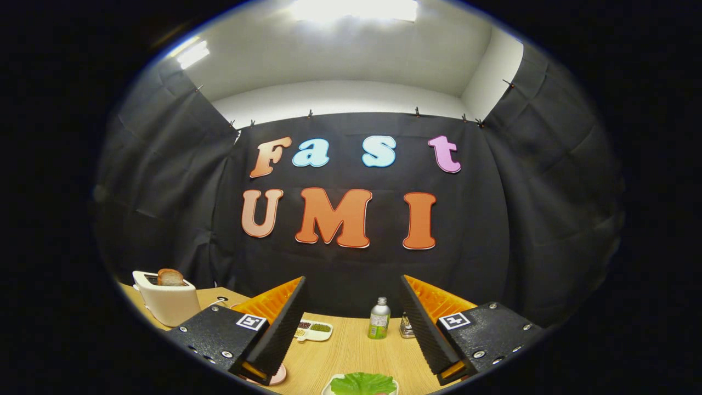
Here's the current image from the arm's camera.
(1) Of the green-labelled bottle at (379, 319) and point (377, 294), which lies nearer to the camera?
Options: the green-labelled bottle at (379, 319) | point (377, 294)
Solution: the green-labelled bottle at (379, 319)
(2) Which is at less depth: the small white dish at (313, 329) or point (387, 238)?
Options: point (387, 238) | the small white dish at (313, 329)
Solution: the small white dish at (313, 329)
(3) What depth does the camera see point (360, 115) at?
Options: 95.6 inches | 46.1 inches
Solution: 46.1 inches
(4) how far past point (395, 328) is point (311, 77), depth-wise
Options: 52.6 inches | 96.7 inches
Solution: 52.6 inches
